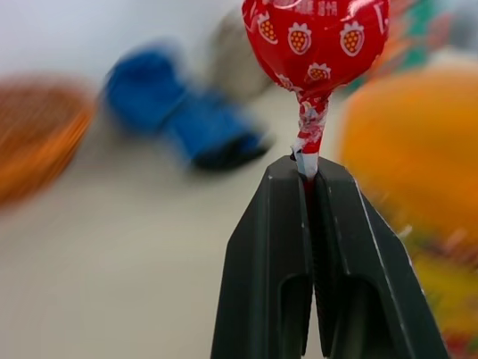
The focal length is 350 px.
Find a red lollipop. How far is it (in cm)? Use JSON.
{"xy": [316, 14], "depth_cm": 7.4}
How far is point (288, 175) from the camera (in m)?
0.080
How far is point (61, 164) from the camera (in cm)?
37.5
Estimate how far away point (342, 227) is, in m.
0.065
